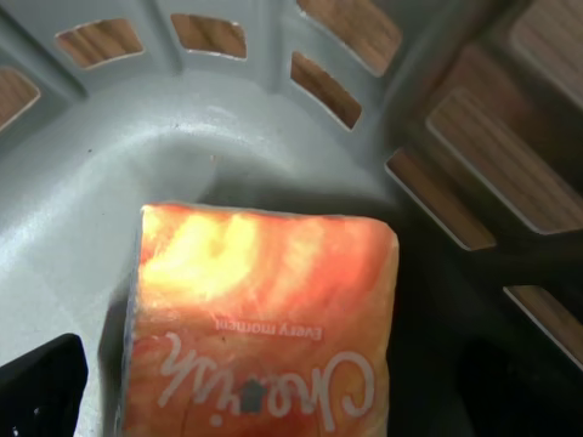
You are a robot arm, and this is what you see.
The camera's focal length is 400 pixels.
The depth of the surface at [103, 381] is 9.7 cm.
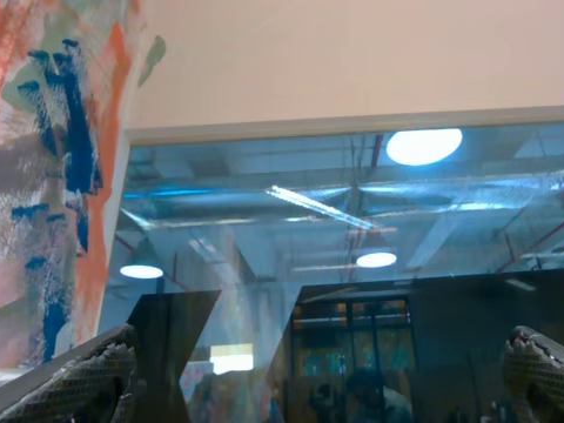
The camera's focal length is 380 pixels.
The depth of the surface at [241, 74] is 125.9 cm.
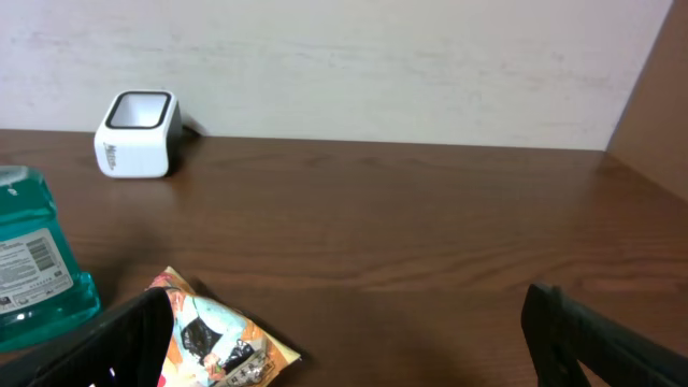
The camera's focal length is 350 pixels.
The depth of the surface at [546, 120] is 61.5 cm.
